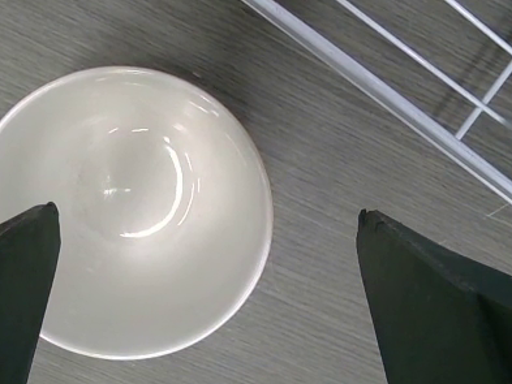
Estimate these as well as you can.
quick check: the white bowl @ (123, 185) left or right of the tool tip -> left
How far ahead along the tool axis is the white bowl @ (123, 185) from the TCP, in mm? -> around 68 millimetres
